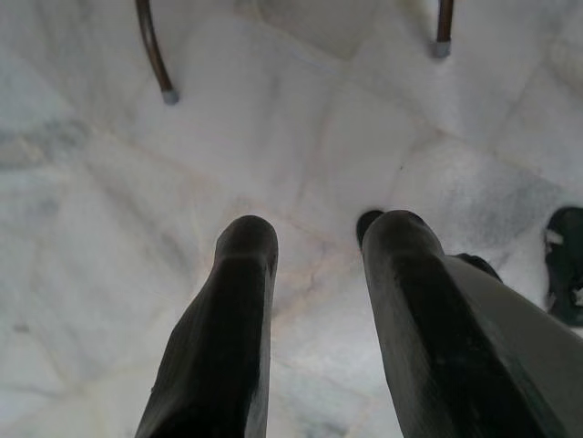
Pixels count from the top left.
Judging from the image, how far is point [518, 50] from point [373, 127] in cm? Tell me briefly.
=> Just about 24.8cm.
distance from point [48, 230] to point [51, 338] in cm? Answer in a sentence.
=> I get 20.7cm.
Give the depth of point [291, 165] relative to the camera. Give it in cm. Answer in a sentence.
=> That's 62.0cm.
Range to point [244, 74] in cm? Tell me briefly.
=> Estimated at 62.1cm.
What's the camera depth reading for point [51, 338] in cm? Tell me briefly.
=> Close to 70.5cm.
